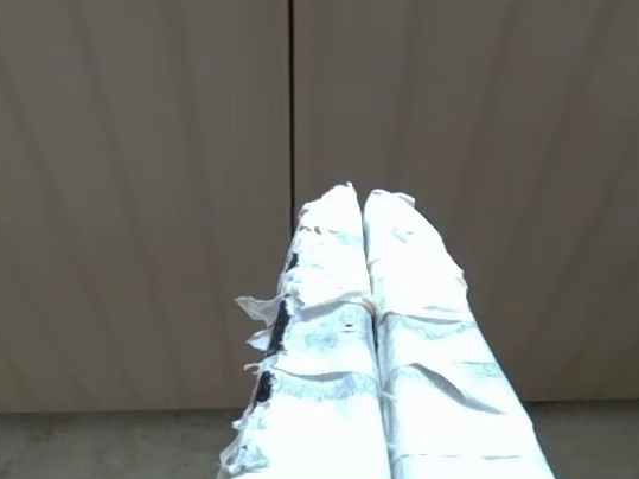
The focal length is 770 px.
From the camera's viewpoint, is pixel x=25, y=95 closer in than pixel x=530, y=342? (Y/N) Y.
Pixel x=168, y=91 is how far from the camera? Around 408 millimetres.
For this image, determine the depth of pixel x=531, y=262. Around 556 millimetres.
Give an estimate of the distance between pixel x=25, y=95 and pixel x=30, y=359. Around 316 millimetres.
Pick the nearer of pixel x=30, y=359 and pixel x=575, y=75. Pixel x=575, y=75.
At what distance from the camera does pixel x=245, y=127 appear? Around 432 millimetres.
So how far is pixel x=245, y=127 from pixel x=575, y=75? Around 178 millimetres.
